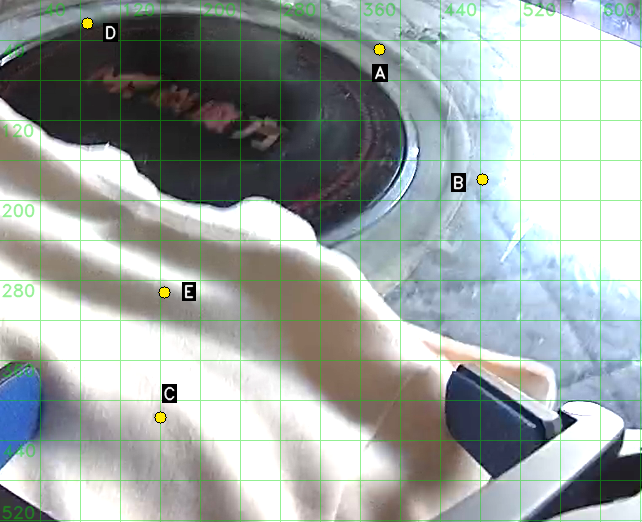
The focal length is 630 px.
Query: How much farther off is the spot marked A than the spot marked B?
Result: 90 mm.
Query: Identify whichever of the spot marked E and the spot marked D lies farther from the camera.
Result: The spot marked D.
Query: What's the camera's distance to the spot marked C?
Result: 147 mm.
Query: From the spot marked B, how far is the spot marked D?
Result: 257 mm.
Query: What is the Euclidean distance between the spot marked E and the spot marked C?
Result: 46 mm.
